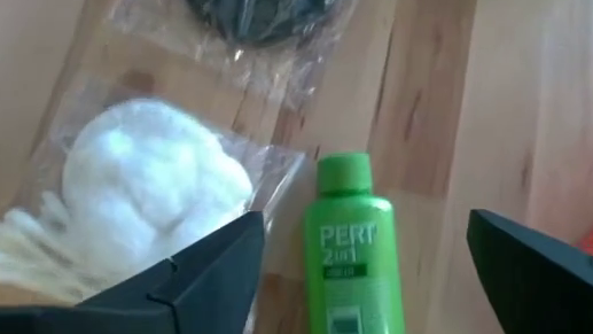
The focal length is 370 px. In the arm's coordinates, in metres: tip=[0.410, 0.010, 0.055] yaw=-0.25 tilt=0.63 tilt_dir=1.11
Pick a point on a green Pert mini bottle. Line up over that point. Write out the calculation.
Green Pert mini bottle: pixel (351, 264)
Where the gripper would land: (353, 228)
Error right in the image ~ 0.000 m
Error up in the image ~ -0.013 m
Image right, in the arm's axes = (cos(yaw), sin(yaw)) = (cos(-0.25), sin(-0.25)) = (0.969, -0.247)
Image up, in the arm's axes = (-sin(yaw), cos(yaw)) = (0.247, 0.969)
Move = error right * image right + error up * image up = 0.000 * (0.969, -0.247) + (-0.013) * (0.247, 0.969) = (-0.003, -0.013) m
Goal = tip + move = (0.410, 0.010) + (-0.003, -0.013) = (0.407, -0.003) m
Length of the move = sqrt((-0.003)**2 + (-0.013)**2) = 0.013 m
Lined up before moving (within 0.02 m)? 0.013 < 0.02, so yes
